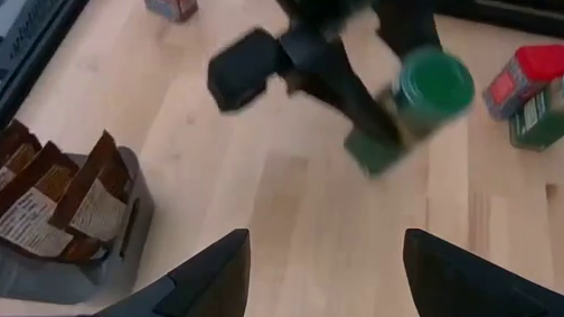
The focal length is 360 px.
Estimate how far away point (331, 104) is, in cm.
23.5
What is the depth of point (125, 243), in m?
0.313
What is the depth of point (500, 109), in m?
0.445
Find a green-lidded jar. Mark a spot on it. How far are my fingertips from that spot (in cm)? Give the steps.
Where the fingertips would meet: pixel (326, 250), depth ≈ 11.0 cm
Green-lidded jar: pixel (428, 98), depth ≈ 19.4 cm
Ahead = object depth - fingertip depth = 19.4 - 11.0 = 8.4 cm
Right of the fingertips ≈ 6.2 cm
Down from the fingertips ≈ -6.7 cm
Total distance = √(ahead² + right² + down²) = √(8.4² + 6.2² + (-6.7)²) = 12.4 cm
